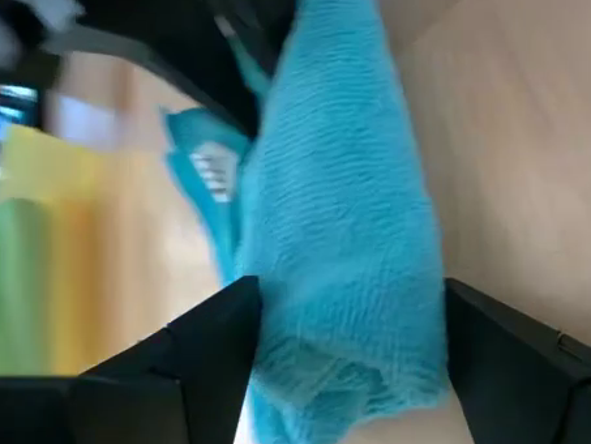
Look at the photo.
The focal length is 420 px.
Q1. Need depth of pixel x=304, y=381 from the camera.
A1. 9.7 cm

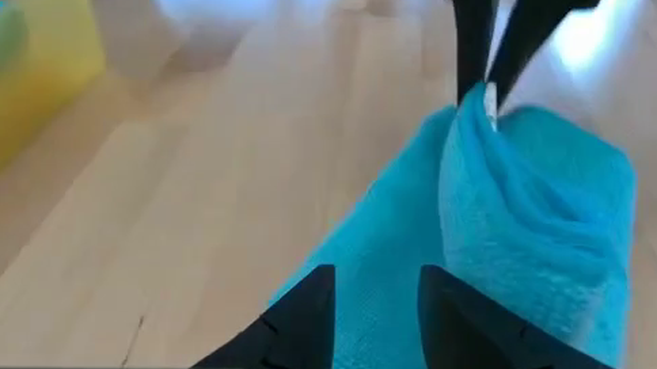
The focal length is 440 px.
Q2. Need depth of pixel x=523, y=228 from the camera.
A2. 12.9 cm

